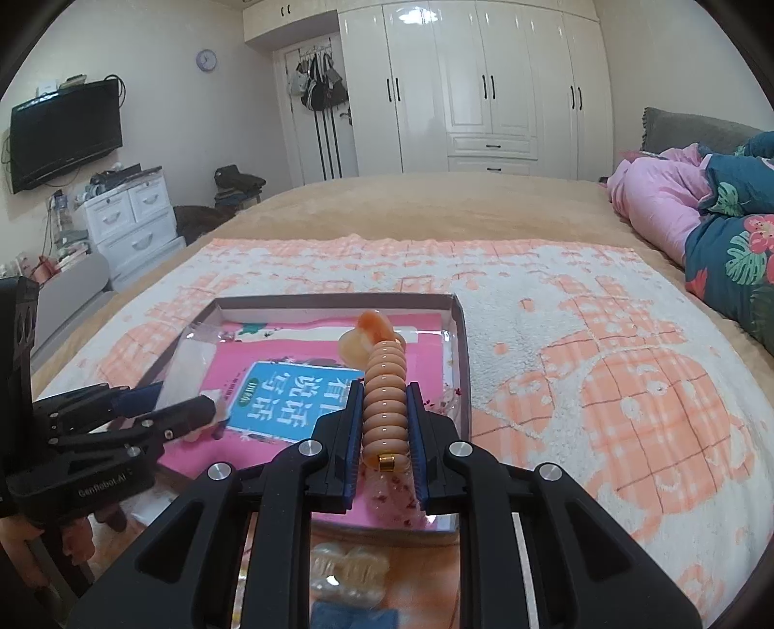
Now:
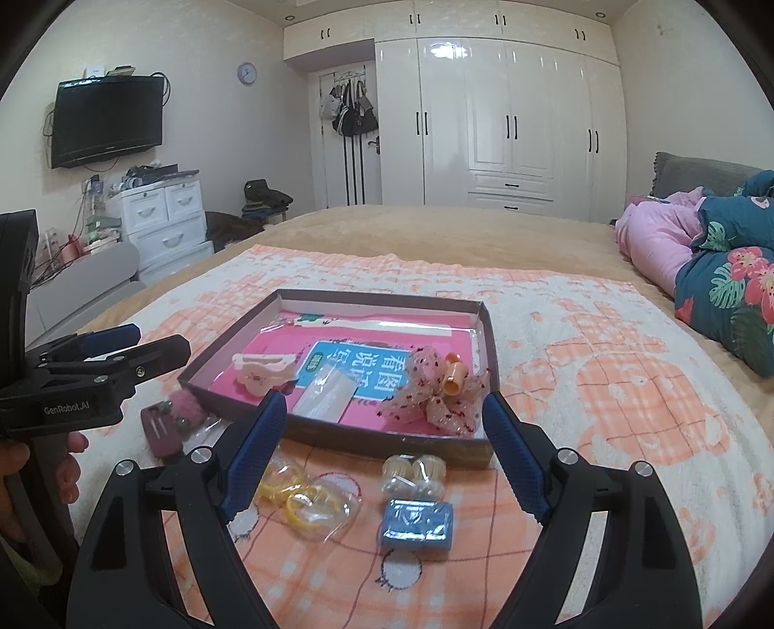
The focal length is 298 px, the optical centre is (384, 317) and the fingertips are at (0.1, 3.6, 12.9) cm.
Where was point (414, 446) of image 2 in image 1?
[348, 534]
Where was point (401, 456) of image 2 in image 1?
[329, 547]
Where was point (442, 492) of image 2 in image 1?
[382, 595]
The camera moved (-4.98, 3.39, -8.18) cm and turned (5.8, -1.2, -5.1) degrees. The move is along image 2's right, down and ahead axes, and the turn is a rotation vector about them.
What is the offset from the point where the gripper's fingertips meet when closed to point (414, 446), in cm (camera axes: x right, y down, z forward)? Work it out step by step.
Same point in image 1: (348, 534)
Lens distortion: too large to triangulate
Depth ≈ 20.1 cm
Right of the camera ≈ 2.2 cm
Down from the camera ≈ 9.3 cm
Offset = (right, down, depth) - fingertips = (2.2, 9.3, 20.1) - (0.1, 3.6, 12.9) = (2.1, 5.7, 7.2) cm
Between the fingers? no
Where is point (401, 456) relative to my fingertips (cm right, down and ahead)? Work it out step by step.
Same point in image 1: (329, 547)
Lens distortion: too large to triangulate
Depth ≈ 19.4 cm
Right of the camera ≈ 1.2 cm
Down from the camera ≈ 9.8 cm
Offset = (right, down, depth) - fingertips = (1.2, 9.8, 19.4) - (0.1, 3.6, 12.9) = (1.1, 6.2, 6.5) cm
Between the fingers? no
